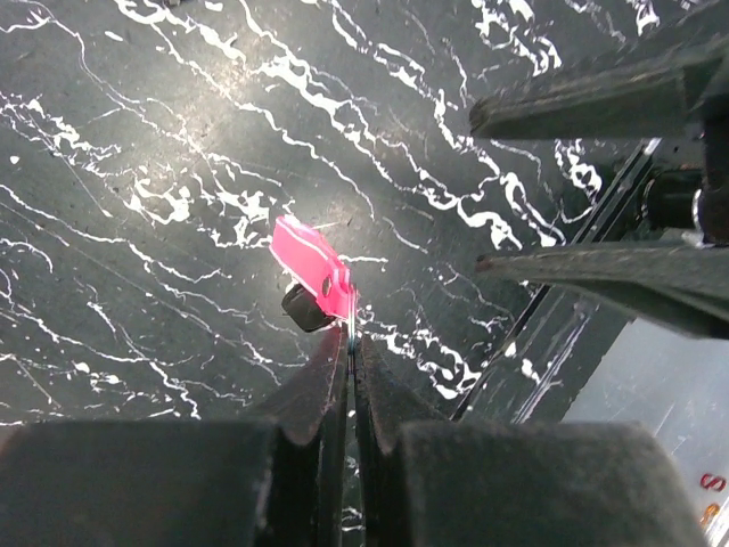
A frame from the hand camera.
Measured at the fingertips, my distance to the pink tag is 1.6 inches.
